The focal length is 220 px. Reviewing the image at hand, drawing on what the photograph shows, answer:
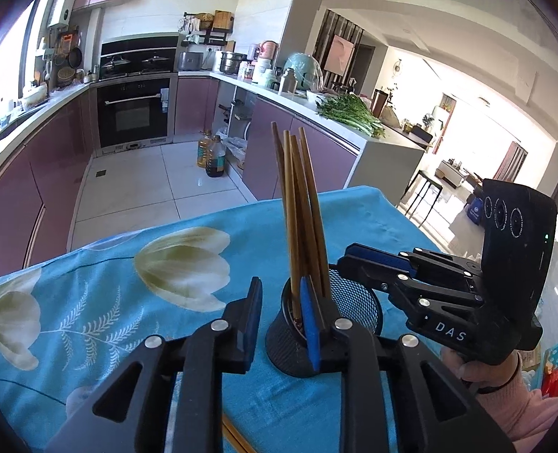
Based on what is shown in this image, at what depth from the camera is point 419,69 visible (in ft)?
11.080

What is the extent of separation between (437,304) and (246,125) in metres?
1.677

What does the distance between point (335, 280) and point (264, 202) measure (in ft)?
0.706

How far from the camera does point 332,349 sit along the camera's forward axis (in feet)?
0.231

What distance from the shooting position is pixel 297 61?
4.226 ft

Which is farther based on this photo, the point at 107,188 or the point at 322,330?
the point at 107,188

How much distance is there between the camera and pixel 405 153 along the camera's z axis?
2.779 feet

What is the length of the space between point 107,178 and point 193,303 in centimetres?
185.0

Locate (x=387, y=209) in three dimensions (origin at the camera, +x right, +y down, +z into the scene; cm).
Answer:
(25.8, -3.9, 48.2)

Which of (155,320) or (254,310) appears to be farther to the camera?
(155,320)

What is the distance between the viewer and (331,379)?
194 mm

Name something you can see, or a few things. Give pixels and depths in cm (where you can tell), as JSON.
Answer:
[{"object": "black mesh utensil cup", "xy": [354, 306]}, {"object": "blue flowered tablecloth", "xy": [109, 281], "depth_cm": 19.9}]

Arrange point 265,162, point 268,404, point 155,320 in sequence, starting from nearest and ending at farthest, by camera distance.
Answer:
point 268,404 < point 155,320 < point 265,162

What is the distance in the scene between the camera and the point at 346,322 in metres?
0.079

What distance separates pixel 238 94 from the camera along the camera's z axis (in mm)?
1436

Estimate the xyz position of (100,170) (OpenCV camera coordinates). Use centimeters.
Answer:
(-161.4, -50.1, 146.2)

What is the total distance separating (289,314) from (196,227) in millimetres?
196

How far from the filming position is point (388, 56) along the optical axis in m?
3.069
